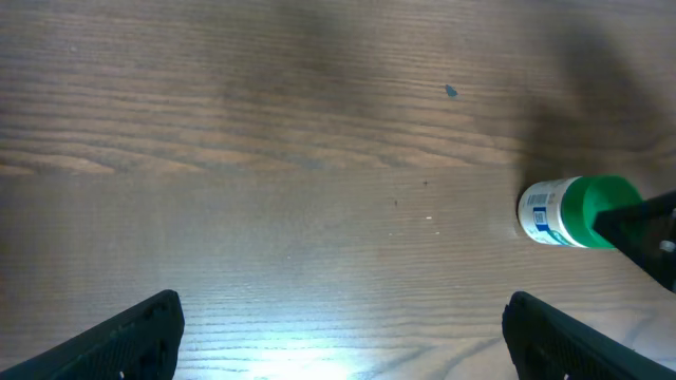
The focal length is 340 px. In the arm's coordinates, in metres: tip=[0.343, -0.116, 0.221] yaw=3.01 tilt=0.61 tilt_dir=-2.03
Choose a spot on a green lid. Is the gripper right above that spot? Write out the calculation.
Green lid: at (602, 193)
Going straight down, the gripper lands at: (284, 255)
Offset right in the image ≈ 0.264 m
Offset up in the image ≈ 0.057 m
Image right, in the arm's axes = (cos(yaw), sin(yaw)) = (cos(3.01), sin(3.01)) = (-0.991, 0.131)
Image up, in the arm's axes = (-sin(yaw), cos(yaw)) = (-0.131, -0.991)
Move = offset right · image right + offset up · image up = 0.264 · (-0.991, 0.131) + 0.057 · (-0.131, -0.991) = (-0.269, -0.022) m
Target = tip + move = (0.343, -0.116) + (-0.269, -0.022) = (0.074, -0.138) m
Length of the move = √((-0.269)² + (-0.022)²) = 0.270 m
Lined up (within 0.02 m)? 0.270 ≥ 0.02, so no
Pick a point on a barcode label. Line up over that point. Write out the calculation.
Barcode label: at (536, 198)
Going straight down, the gripper lands at: (284, 255)
Offset right in the image ≈ 0.247 m
Offset up in the image ≈ 0.058 m
Image right, in the arm's axes = (cos(yaw), sin(yaw)) = (cos(3.01), sin(3.01)) = (-0.991, 0.131)
Image up, in the arm's axes = (-sin(yaw), cos(yaw)) = (-0.131, -0.991)
Move = offset right · image right + offset up · image up = 0.247 · (-0.991, 0.131) + 0.058 · (-0.131, -0.991) = (-0.252, -0.025) m
Target = tip + move = (0.343, -0.116) + (-0.252, -0.025) = (0.091, -0.141) m
Length of the move = √((-0.252)² + (-0.025)²) = 0.253 m
Lined up before the move (within 0.02 m)? 0.253 ≥ 0.02, so no
